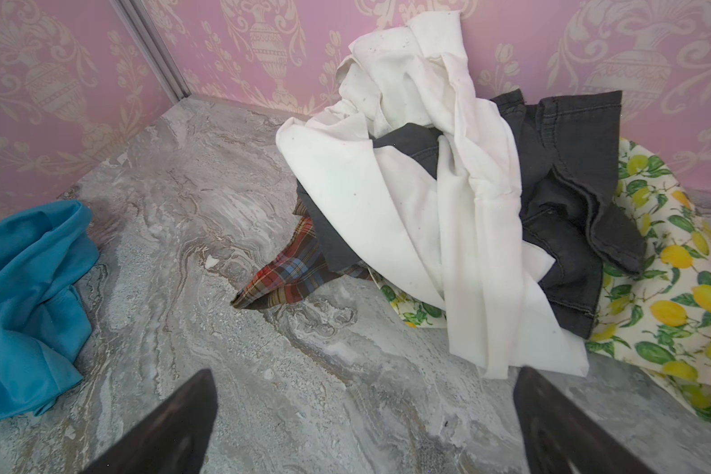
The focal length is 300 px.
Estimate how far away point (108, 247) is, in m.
0.460
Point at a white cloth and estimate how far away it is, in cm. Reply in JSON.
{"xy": [436, 234], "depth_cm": 27.9}
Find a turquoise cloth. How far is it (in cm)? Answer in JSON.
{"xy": [8, 321], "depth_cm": 35.1}
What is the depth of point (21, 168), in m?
0.550
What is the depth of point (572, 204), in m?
0.321
